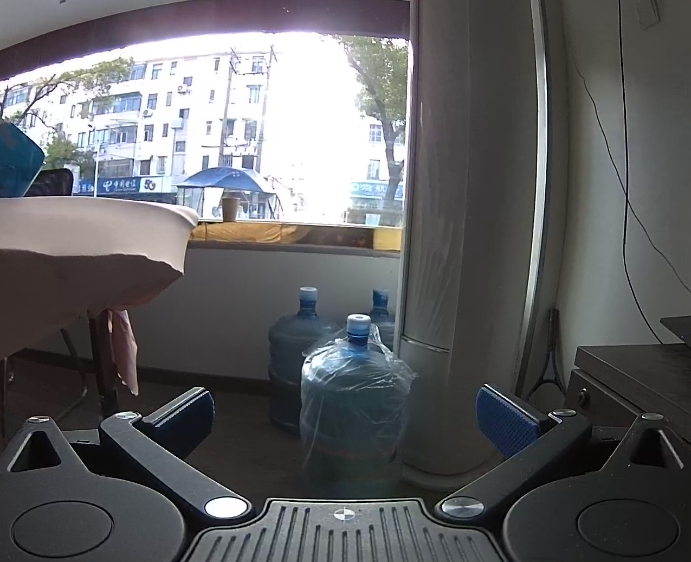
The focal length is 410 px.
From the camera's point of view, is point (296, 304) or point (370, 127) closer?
point (296, 304)

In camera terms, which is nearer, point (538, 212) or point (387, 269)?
point (538, 212)

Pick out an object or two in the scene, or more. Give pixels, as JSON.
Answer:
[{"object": "cloth-covered table", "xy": [36, 264]}]

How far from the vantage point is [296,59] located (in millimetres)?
2808

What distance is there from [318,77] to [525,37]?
226.8 centimetres

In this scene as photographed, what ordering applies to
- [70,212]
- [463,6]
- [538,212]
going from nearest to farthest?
[70,212]
[463,6]
[538,212]

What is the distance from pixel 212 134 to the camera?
291.3cm

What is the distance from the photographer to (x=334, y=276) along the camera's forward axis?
149.1 centimetres

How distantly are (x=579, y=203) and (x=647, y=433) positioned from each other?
125.8cm

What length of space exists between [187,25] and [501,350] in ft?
11.146

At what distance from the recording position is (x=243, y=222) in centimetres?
154.3

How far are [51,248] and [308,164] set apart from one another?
280.8 centimetres

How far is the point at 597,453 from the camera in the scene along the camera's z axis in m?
0.077

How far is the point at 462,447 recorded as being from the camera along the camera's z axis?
3.314 ft

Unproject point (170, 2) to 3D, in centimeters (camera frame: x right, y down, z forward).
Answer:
(-153.2, -244.9, 266.9)

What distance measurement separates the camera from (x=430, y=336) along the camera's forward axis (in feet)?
3.324

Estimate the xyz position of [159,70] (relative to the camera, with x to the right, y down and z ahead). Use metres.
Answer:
(-1.569, -1.784, 2.802)

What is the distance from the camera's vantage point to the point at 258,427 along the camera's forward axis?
1.304 meters
